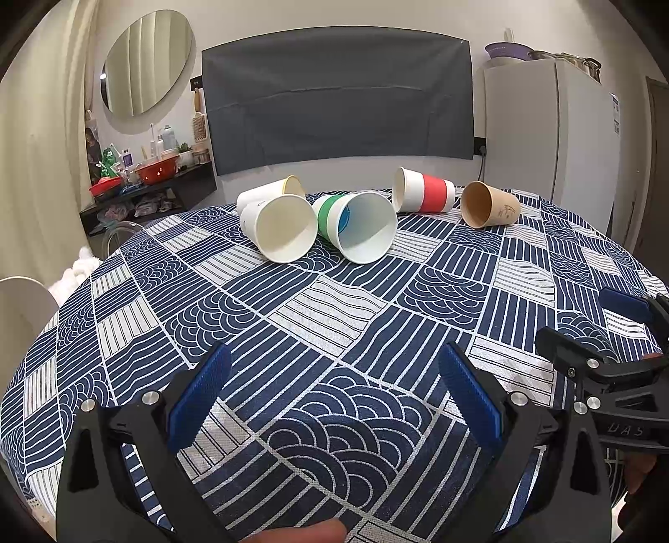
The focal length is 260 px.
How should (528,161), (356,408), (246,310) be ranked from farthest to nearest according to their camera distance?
1. (528,161)
2. (246,310)
3. (356,408)

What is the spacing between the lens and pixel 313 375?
6.09 inches

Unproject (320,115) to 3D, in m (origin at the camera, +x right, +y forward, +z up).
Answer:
(-0.048, 0.882, 0.619)

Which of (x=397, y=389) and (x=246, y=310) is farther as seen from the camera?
(x=246, y=310)

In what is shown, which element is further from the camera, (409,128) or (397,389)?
(409,128)

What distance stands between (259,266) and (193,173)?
0.792 m

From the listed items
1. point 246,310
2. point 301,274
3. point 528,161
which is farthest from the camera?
point 528,161

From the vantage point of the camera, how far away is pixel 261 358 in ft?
0.551

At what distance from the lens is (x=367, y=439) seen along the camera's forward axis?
0.115 m

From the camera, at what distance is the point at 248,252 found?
30.8 centimetres

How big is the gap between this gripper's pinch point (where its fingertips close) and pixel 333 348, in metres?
0.046

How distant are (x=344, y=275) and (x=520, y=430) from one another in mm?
211

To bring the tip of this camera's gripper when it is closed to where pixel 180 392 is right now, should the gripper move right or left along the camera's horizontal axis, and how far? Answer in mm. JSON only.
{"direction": "left", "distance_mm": 51}

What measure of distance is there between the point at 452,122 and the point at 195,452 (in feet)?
4.089

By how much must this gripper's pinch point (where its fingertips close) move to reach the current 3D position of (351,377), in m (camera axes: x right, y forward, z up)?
(0.012, 0.021, -0.031)

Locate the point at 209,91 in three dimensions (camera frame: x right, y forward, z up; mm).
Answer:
(-516, 788, 756)

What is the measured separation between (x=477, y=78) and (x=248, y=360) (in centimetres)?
132.0

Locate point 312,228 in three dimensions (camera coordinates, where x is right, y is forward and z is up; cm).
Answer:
(-2.4, 28.8, 5.0)

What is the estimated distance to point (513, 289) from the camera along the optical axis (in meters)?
0.209

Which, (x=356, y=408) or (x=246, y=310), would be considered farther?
(x=246, y=310)

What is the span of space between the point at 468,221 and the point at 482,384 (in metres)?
0.332

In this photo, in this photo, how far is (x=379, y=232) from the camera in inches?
11.30

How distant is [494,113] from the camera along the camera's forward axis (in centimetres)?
80.4

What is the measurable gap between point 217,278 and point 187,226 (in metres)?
0.238

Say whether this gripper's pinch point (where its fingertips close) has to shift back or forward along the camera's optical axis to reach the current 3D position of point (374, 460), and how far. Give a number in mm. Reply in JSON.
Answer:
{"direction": "back", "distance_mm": 27}

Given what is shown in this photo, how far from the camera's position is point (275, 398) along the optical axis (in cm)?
14.0

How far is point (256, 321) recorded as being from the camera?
200 millimetres
